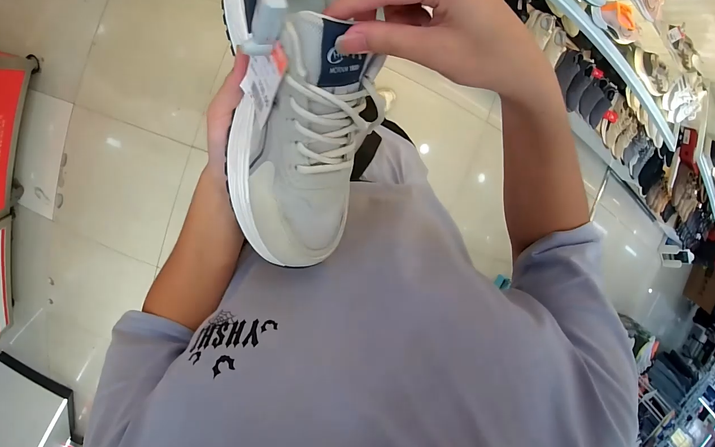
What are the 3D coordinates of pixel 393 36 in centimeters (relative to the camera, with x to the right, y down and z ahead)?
(2.4, -9.9, 16.8)

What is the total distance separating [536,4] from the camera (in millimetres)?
1099

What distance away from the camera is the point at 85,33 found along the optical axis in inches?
38.20

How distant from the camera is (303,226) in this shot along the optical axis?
0.810 ft

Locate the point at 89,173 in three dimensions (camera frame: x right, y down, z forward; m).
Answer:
(-1.171, -0.202, 1.187)

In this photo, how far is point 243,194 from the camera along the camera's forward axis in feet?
0.829

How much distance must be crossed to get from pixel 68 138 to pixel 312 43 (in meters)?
1.571

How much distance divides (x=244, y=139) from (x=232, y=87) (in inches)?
1.70

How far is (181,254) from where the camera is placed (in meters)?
0.309

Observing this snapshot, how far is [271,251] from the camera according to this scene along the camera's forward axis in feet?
0.839

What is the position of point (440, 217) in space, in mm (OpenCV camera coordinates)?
(94, -5, 383)

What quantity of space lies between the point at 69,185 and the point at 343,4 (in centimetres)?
162.5

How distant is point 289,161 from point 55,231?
1.689 meters

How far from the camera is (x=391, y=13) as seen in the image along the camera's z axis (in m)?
0.200

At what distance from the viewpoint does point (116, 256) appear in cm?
150.7

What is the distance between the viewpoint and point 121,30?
0.993 meters
